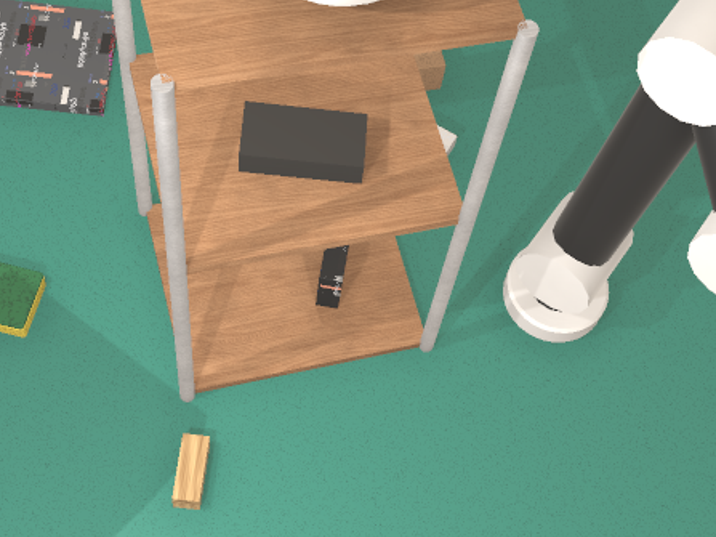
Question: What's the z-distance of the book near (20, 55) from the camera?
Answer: Approximately 5.6 ft

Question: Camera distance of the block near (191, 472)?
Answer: Approximately 4.8 ft

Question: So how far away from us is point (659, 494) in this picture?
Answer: Approximately 5.0 ft

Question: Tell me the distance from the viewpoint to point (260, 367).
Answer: Approximately 5.1 ft

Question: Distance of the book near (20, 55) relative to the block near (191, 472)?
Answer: Approximately 2.0 ft

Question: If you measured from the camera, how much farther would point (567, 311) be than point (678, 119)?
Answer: Approximately 1.2 ft

